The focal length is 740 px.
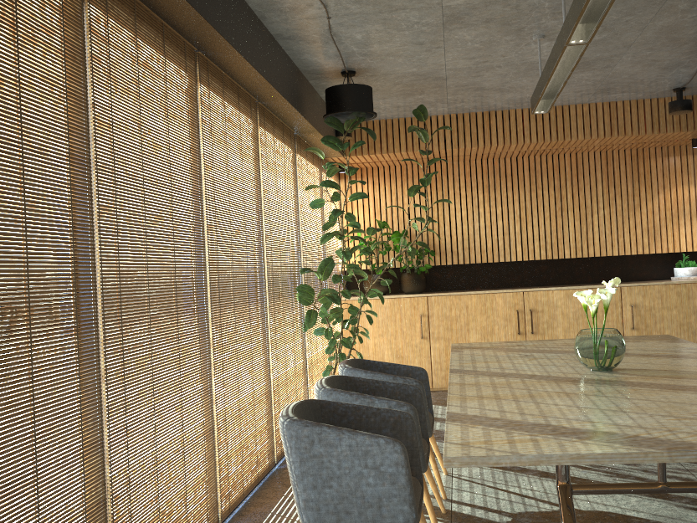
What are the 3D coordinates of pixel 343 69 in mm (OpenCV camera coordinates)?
(-46, -1795, 6919)

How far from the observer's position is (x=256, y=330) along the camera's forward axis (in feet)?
19.1

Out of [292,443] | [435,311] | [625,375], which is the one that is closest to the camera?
[292,443]

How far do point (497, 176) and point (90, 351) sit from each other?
779cm

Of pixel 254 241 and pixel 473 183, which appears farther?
pixel 473 183

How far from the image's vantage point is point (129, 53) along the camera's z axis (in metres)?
3.78

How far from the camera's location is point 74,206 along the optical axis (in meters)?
3.16

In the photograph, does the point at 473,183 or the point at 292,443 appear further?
the point at 473,183

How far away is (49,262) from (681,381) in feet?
10.2

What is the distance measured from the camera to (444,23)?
577cm

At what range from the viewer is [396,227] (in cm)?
1037

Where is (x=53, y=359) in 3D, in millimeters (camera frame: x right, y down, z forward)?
(-1150, 381, 2927)

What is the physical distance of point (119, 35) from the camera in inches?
145

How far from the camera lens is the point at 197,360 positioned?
4.49 metres

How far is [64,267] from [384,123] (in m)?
6.66

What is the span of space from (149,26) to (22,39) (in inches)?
50.6

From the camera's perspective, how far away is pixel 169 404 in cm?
404

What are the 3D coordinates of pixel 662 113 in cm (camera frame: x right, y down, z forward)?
(376, -177, 878)

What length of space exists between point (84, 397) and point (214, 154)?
2.29 metres

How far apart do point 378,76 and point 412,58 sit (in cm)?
64

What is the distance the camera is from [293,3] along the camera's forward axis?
521cm

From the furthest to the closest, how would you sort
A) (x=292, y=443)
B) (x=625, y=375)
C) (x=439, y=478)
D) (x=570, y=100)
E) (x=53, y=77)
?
(x=570, y=100) > (x=439, y=478) > (x=625, y=375) > (x=292, y=443) > (x=53, y=77)

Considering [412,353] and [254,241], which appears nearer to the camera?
[254,241]
